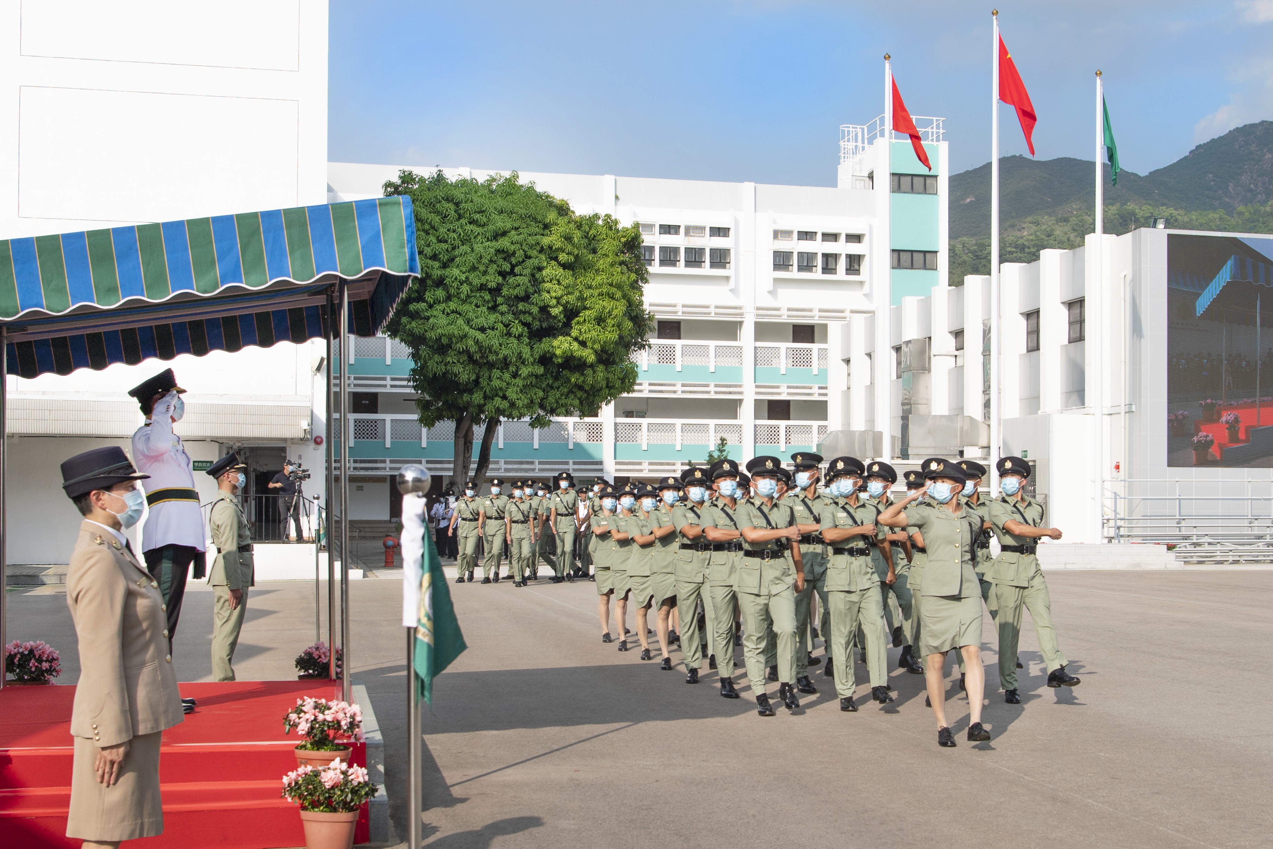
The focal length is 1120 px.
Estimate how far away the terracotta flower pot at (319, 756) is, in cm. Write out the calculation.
Edges: (294, 755), (350, 755)
Real size ≈ 29.1 cm
Size in pixels = 350 - 294 = 56 px
Distance from the camera = focal length * real size / size in pixels = 1120 * 29.1 / 56 = 582.0 cm
